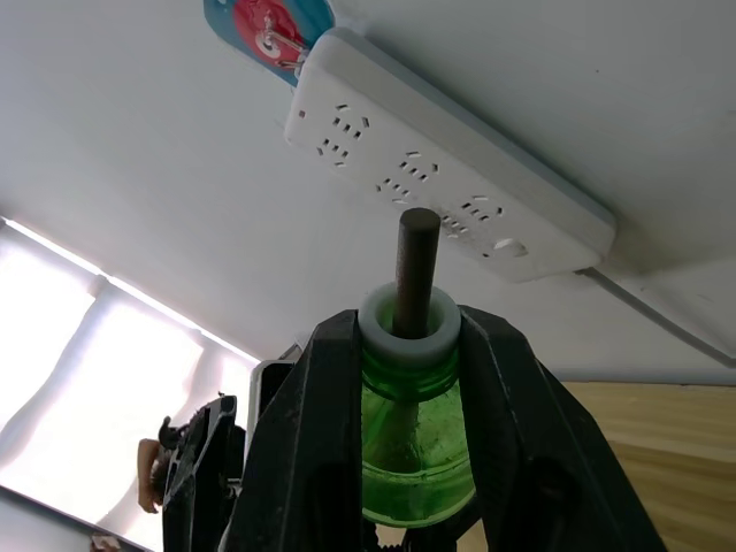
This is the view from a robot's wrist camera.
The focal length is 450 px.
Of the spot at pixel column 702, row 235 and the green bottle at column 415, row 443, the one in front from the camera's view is the green bottle at column 415, row 443.
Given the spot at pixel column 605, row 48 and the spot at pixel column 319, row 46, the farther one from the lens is the spot at pixel column 319, row 46.
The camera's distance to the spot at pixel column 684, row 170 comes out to 197 millimetres.
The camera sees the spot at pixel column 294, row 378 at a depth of 73 millimetres.
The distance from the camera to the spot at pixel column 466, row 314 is 93 millimetres.
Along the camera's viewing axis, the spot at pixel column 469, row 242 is 269 millimetres out.
